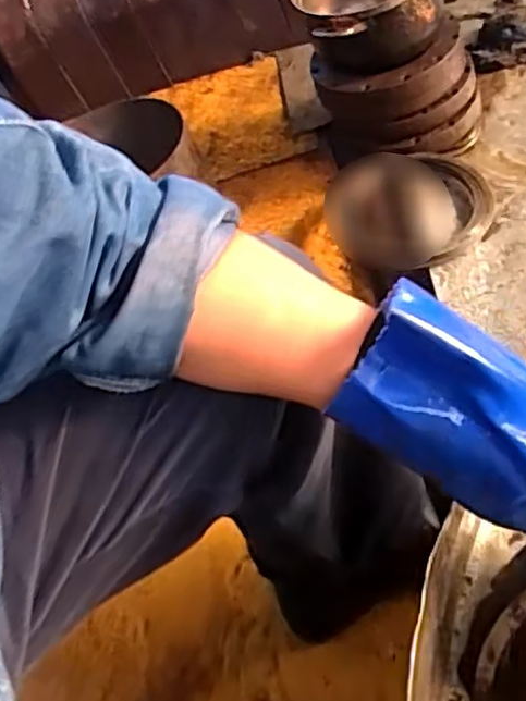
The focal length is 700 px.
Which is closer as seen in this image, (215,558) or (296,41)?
(215,558)

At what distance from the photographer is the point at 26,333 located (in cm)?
35.0

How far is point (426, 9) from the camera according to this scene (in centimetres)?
87.4

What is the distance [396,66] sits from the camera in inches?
35.99

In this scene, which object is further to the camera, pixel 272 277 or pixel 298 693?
pixel 298 693

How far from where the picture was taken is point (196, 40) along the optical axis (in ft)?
4.341

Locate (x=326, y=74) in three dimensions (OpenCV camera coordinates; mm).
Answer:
(88, -405, 976)

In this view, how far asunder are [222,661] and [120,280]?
54.0 cm

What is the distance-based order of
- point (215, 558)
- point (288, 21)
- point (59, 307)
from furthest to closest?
point (288, 21) → point (215, 558) → point (59, 307)

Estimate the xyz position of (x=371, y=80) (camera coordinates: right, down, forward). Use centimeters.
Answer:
(14.9, -37.8, 92.4)

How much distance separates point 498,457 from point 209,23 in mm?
1187

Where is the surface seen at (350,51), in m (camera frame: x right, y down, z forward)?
(0.118, -0.422, 0.927)

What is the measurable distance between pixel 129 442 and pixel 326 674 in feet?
1.368

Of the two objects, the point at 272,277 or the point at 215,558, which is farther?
the point at 215,558

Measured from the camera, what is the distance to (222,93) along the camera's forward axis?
4.386 ft

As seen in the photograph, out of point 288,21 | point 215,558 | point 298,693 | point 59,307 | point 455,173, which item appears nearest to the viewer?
point 59,307

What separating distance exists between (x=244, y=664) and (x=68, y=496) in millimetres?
407

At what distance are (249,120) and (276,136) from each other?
0.294 feet

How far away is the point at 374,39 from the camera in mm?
897

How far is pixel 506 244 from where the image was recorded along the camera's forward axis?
0.898 metres

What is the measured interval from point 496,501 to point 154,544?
0.733ft

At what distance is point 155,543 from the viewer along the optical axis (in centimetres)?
49.4

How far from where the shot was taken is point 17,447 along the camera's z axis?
45.3 centimetres
